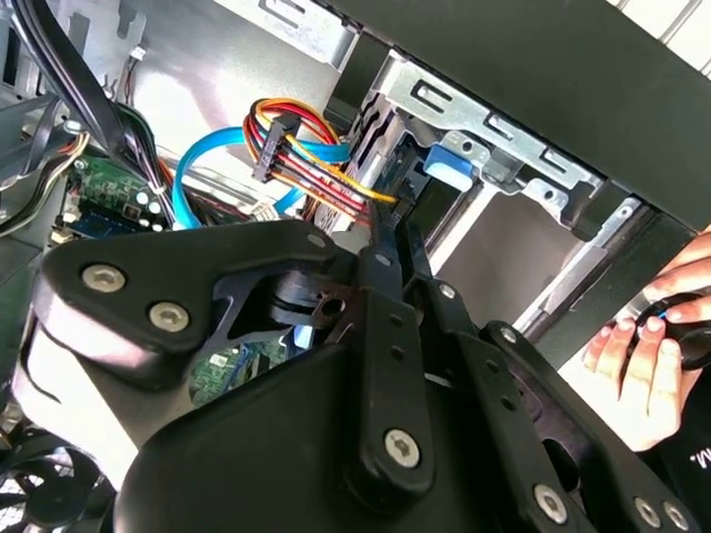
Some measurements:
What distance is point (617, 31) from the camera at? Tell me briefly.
Looking through the camera, point (617, 31) is about 11.6cm away.
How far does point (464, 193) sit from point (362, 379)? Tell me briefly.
Point (362, 379) and point (464, 193) are 10.6cm apart.
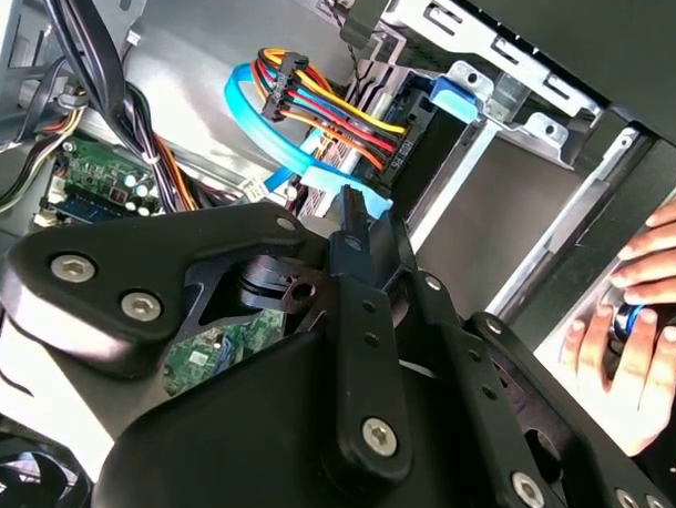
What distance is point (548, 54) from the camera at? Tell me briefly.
Looking through the camera, point (548, 54) is about 13.6cm away.
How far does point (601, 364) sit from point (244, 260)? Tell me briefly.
Point (244, 260) and point (601, 364) are 38.2cm apart.
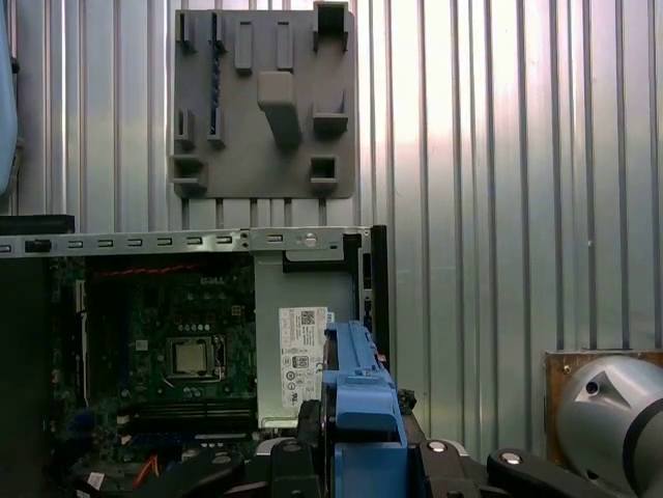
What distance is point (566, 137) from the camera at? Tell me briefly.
Looking through the camera, point (566, 137) is about 48.1cm away.
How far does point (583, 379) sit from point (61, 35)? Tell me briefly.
Point (61, 35) and point (583, 379) are 71.1cm apart.
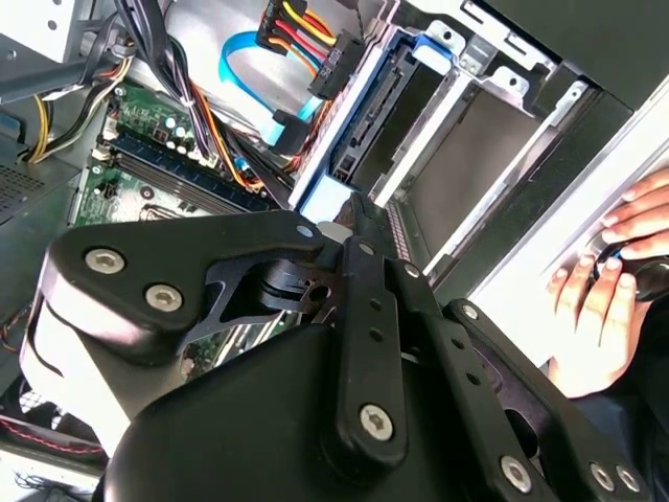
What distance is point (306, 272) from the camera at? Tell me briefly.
Looking through the camera, point (306, 272) is about 11.1cm away.
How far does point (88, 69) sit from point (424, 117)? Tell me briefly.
Point (424, 117) and point (88, 69) are 20.4cm apart.
